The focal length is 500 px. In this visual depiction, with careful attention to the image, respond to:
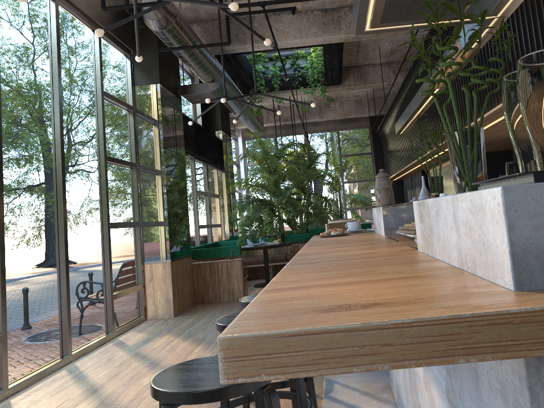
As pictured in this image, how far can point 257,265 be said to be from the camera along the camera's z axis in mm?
10413

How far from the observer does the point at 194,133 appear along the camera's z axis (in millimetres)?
10006

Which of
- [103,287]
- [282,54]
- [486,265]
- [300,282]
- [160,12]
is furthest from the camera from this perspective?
[282,54]

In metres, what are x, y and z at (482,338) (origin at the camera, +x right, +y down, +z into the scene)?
(0.25, 0.16, 0.59)

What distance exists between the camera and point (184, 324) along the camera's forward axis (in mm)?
6486

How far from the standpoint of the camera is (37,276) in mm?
4840

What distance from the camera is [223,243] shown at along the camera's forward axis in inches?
433

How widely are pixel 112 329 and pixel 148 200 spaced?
1845mm

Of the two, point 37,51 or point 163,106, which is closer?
point 37,51

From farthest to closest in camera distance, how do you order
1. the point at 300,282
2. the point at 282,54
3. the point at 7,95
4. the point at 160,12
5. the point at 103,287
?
the point at 282,54
the point at 103,287
the point at 160,12
the point at 7,95
the point at 300,282

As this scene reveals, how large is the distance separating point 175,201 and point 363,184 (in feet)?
28.0

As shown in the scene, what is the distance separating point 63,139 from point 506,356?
5.36 meters

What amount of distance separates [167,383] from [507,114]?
1332 millimetres

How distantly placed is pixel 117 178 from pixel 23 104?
202 cm

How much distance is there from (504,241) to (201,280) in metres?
7.62

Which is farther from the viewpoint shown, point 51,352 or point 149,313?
point 149,313

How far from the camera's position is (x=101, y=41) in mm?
6463

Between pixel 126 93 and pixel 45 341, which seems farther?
pixel 126 93

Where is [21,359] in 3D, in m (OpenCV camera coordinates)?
(-2.10, 1.30, 4.56)

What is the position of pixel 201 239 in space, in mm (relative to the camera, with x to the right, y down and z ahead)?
(-1430, 711, 10473)

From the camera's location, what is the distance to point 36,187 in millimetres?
4893

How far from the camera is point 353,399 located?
9.43 ft

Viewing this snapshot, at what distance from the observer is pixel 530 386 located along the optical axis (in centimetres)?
69
